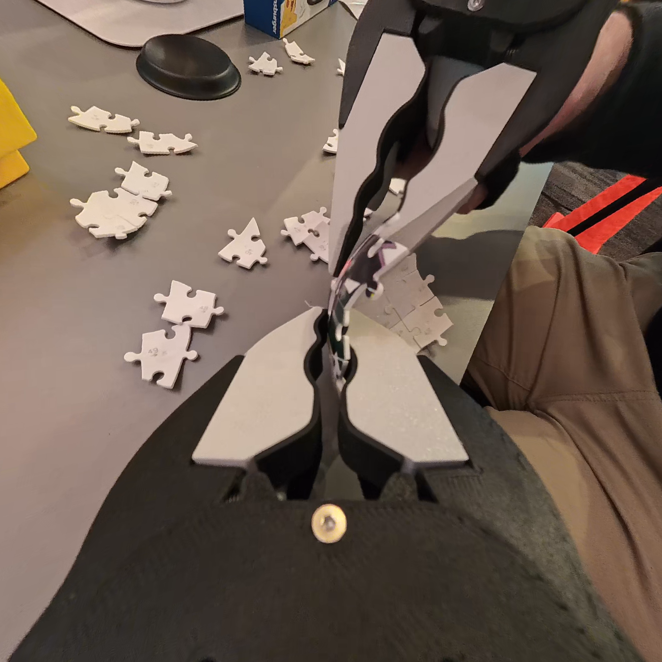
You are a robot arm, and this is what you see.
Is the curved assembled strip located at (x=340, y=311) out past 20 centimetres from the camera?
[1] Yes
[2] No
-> [2] No
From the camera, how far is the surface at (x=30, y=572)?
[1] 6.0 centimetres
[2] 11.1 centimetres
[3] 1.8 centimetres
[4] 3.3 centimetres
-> [2] 11.1 centimetres
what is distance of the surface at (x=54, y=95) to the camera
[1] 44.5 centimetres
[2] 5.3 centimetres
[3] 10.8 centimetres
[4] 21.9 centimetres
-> [4] 21.9 centimetres
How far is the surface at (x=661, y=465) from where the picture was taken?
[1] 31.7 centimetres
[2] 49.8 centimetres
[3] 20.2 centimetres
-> [3] 20.2 centimetres
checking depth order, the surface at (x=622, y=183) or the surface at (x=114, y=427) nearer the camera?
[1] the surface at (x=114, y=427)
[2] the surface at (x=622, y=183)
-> [1] the surface at (x=114, y=427)
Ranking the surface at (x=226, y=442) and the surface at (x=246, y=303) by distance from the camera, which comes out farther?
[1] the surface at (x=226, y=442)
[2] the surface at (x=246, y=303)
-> [2] the surface at (x=246, y=303)
